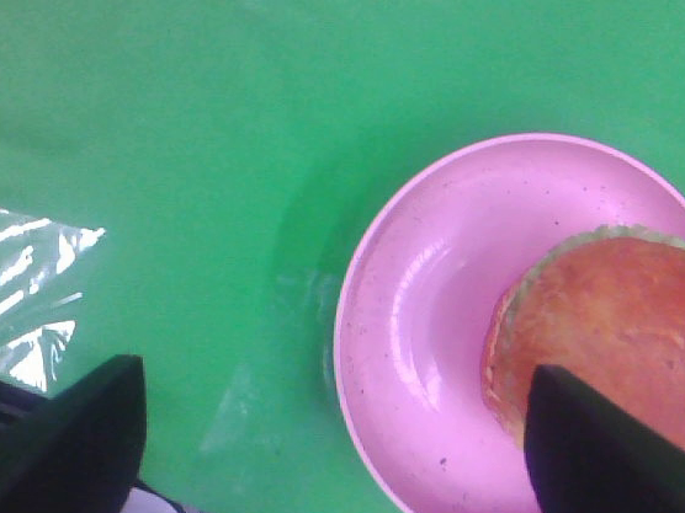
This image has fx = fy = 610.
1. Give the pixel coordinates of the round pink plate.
column 430, row 303
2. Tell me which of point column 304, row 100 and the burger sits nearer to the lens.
The burger
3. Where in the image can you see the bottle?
No bottle visible
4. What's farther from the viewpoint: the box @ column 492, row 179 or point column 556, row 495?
Box not found
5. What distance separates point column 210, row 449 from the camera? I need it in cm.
Roughly 30.5 centimetres
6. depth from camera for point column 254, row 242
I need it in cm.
Roughly 31.4 centimetres
